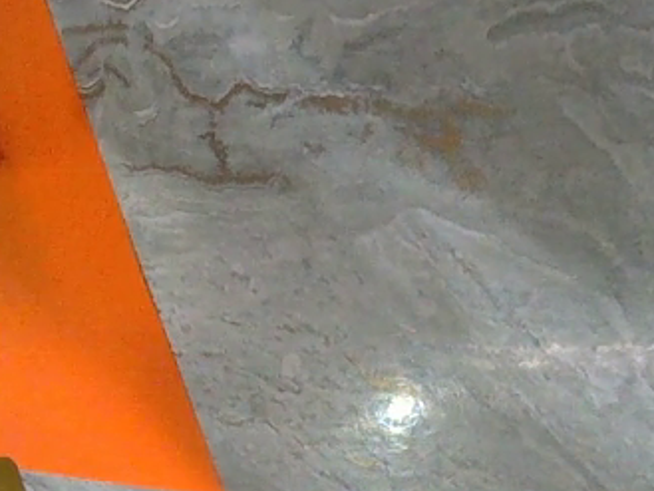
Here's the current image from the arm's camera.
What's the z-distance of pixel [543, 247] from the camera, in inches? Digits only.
4.4
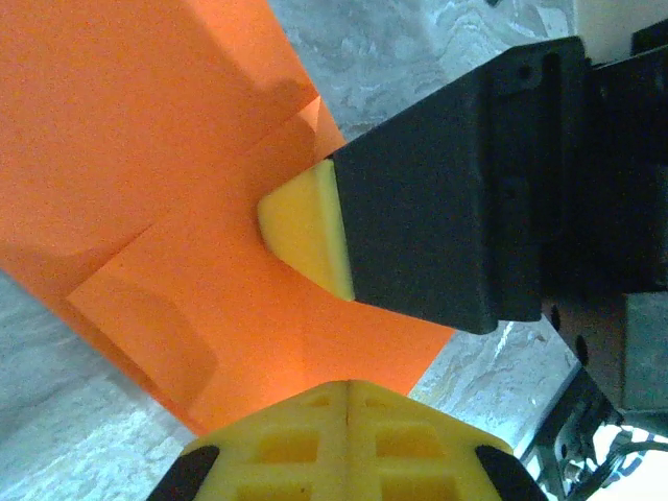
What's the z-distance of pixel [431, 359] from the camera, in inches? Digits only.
7.1
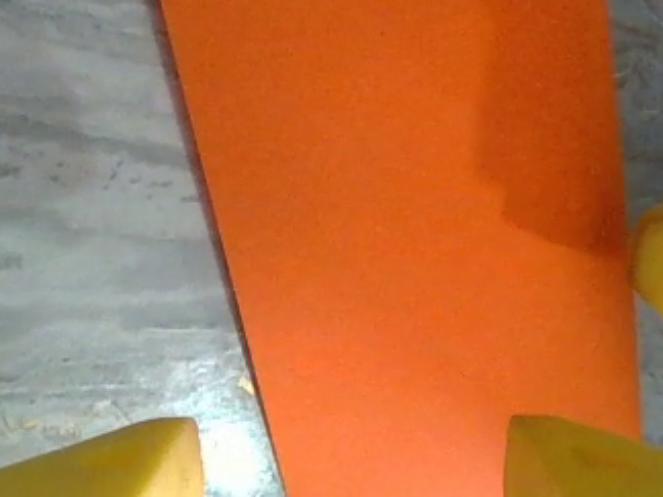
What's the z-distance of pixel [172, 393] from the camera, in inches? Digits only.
5.1
